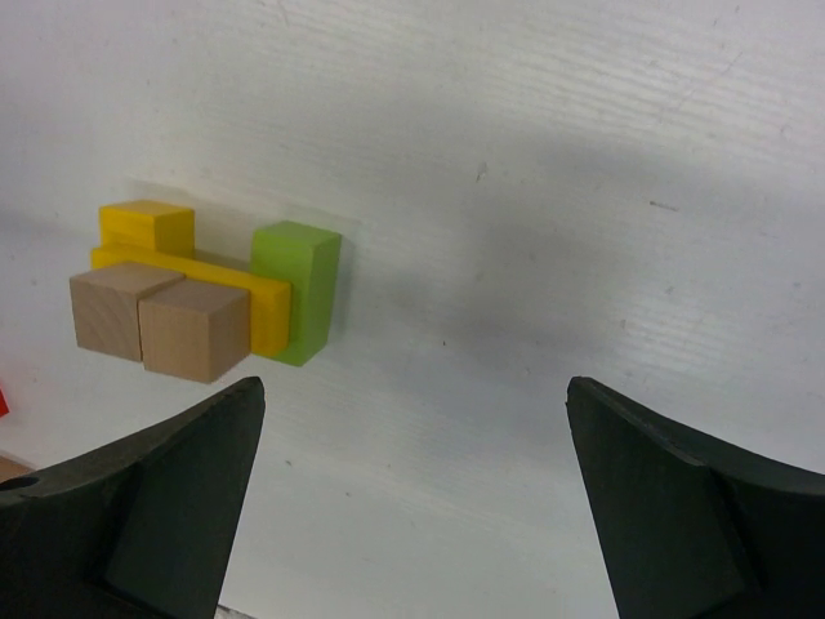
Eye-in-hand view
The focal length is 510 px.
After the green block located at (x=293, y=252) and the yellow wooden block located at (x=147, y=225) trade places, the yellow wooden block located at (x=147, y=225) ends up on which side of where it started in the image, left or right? right
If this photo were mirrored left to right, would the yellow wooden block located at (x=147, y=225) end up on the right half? yes
